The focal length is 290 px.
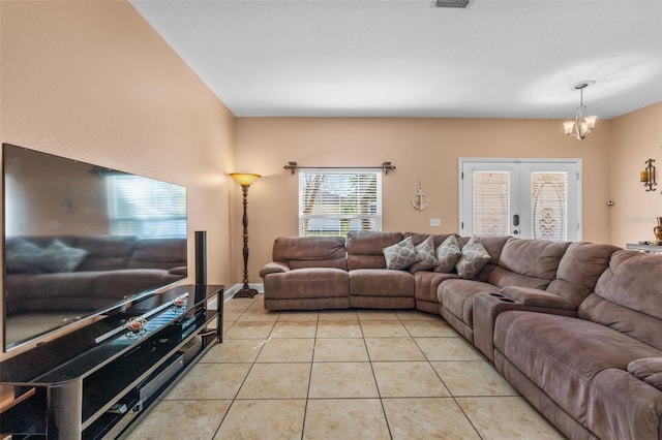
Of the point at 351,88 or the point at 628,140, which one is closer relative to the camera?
the point at 351,88

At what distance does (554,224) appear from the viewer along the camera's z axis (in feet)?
15.2

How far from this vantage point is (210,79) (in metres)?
3.33

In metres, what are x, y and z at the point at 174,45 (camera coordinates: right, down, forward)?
(-1.45, -1.61, 2.69)

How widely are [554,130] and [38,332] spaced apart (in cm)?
621

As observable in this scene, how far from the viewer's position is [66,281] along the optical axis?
1.41 meters

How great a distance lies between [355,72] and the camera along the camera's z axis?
10.4 feet

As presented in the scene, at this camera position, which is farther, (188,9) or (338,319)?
(338,319)

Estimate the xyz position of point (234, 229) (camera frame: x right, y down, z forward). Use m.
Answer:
(-1.51, 0.15, 4.55)

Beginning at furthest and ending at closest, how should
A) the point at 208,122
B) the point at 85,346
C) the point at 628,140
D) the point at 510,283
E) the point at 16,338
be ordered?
the point at 628,140
the point at 208,122
the point at 510,283
the point at 85,346
the point at 16,338

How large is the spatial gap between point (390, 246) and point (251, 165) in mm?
2463

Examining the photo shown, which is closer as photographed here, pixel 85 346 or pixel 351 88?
pixel 85 346

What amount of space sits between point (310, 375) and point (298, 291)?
144 cm

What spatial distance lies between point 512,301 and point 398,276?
1.47 metres

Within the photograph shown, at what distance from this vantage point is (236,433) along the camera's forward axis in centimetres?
158

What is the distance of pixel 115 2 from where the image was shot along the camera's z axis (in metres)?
2.00

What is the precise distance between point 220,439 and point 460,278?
2.85m

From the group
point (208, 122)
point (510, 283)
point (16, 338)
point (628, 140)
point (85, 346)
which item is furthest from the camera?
point (628, 140)

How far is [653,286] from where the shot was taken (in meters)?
1.77

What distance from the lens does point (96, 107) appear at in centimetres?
184

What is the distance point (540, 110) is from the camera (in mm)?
4262

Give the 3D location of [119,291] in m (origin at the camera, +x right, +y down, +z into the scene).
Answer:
(-1.29, 0.44, 1.77)

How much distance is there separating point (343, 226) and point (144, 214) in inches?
120
